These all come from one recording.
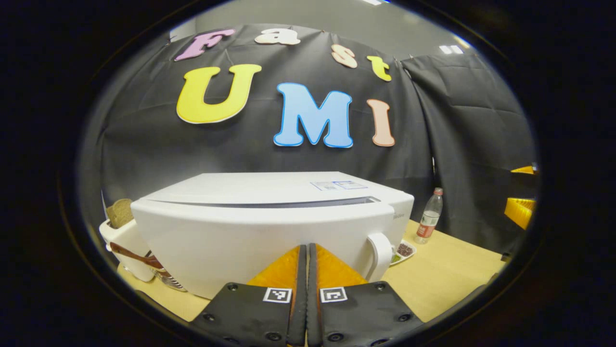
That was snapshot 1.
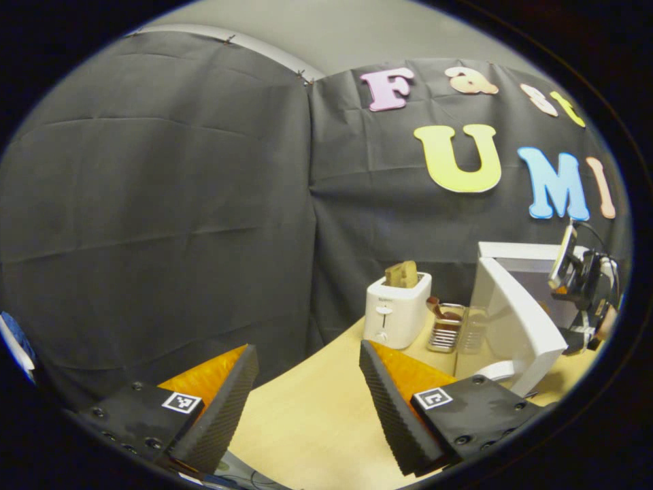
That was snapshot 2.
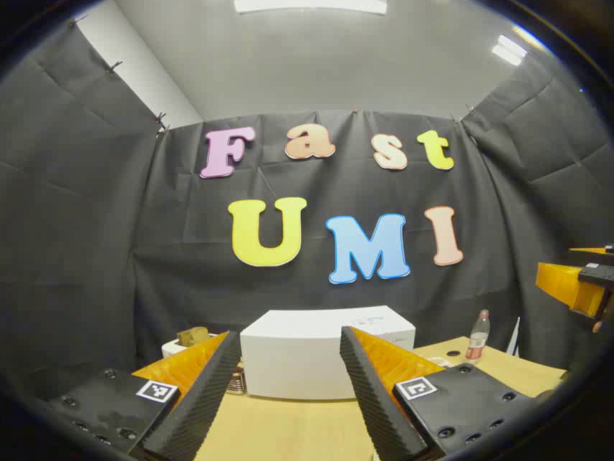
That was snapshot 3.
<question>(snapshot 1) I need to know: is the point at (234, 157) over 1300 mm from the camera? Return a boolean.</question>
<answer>false</answer>
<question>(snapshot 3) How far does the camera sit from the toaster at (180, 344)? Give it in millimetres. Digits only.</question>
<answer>559</answer>
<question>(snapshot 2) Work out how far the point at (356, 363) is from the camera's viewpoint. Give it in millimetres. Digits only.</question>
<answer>428</answer>
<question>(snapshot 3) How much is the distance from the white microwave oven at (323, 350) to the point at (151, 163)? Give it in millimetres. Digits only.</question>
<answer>1361</answer>
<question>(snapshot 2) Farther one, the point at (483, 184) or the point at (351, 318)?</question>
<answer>point at (351, 318)</answer>
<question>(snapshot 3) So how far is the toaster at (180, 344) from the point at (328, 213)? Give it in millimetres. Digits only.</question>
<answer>842</answer>
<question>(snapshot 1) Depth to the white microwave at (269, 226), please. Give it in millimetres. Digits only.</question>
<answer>131</answer>
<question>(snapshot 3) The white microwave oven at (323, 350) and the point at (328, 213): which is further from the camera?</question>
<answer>point at (328, 213)</answer>
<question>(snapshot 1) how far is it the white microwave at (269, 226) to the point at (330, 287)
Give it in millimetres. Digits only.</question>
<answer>81</answer>
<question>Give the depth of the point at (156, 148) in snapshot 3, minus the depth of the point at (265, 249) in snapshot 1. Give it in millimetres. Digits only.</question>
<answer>979</answer>
